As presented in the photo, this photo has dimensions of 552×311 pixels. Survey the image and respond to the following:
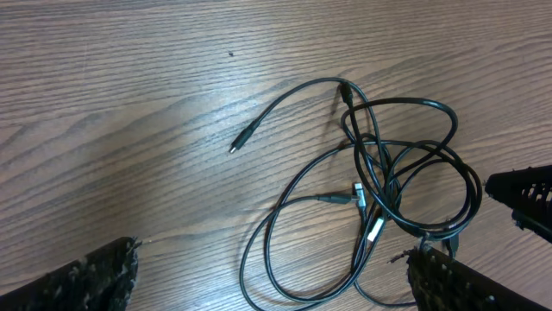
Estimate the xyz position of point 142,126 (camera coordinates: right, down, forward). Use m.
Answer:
(-0.121, -0.027, 0.252)

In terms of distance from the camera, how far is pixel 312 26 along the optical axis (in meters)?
0.294

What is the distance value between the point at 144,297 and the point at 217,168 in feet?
0.460

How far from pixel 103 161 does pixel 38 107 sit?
0.211 feet

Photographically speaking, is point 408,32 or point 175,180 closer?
point 175,180

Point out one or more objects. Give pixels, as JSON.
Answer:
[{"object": "cables", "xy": [379, 173]}]

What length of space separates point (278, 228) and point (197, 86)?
16.5 centimetres

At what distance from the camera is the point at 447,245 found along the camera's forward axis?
1.200ft

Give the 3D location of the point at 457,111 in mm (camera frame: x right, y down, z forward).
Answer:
(236, -58, 363)

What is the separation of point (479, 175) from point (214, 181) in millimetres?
360

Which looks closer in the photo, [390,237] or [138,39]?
[138,39]

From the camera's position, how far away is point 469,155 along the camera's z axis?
375 millimetres

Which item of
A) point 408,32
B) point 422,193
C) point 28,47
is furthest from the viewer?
point 422,193

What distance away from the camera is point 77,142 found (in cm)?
23.7

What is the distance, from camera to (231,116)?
0.275 meters

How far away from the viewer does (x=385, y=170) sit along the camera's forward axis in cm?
33.1

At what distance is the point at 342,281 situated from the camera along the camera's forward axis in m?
0.329

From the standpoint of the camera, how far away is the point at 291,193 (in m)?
0.301
